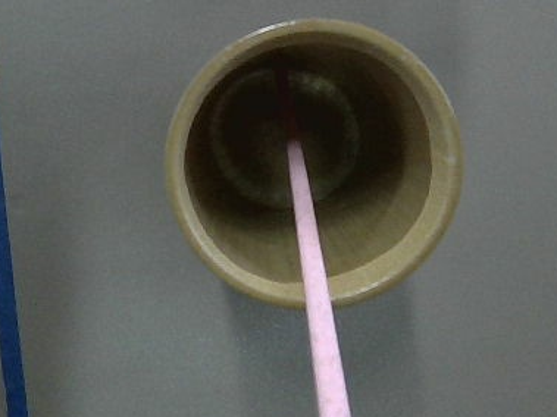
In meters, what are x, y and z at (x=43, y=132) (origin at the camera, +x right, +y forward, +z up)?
(-0.109, 0.308, 0.035)

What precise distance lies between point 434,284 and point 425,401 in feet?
0.188

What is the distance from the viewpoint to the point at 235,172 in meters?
0.285

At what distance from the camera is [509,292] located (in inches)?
13.09

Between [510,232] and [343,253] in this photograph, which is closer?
[343,253]

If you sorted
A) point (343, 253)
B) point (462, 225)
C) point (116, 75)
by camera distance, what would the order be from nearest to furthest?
point (343, 253) < point (116, 75) < point (462, 225)

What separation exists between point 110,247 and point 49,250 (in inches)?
1.13

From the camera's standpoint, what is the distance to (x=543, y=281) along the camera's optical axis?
33.3 centimetres

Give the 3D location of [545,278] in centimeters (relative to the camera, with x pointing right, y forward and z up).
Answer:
(12.7, 33.2, -3.3)

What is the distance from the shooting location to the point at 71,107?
12.08 inches

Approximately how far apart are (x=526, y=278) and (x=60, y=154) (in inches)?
8.93

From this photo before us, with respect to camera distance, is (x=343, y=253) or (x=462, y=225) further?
(x=462, y=225)

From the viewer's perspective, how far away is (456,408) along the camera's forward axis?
1.114ft

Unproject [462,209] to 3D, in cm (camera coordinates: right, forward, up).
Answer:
(8.6, 32.5, 0.0)

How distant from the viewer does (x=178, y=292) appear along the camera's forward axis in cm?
32.4

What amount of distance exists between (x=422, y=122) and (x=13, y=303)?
0.708 feet

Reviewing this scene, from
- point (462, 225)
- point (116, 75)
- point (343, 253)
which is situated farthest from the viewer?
point (462, 225)

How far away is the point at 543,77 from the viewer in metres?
0.317

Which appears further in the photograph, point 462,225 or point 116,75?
point 462,225

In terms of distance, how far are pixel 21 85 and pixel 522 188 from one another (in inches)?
9.37

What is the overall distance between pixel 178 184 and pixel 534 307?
214mm

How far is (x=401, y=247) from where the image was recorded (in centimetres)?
20.3

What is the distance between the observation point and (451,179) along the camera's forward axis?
0.197m
